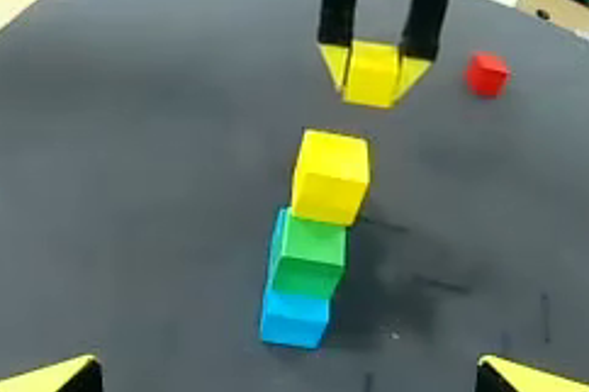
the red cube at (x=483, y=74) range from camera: 18.4 inches
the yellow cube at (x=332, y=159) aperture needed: 1.3 inches
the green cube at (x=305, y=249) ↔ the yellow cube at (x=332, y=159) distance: 1.7 inches
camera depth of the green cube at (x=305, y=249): 9.2 inches
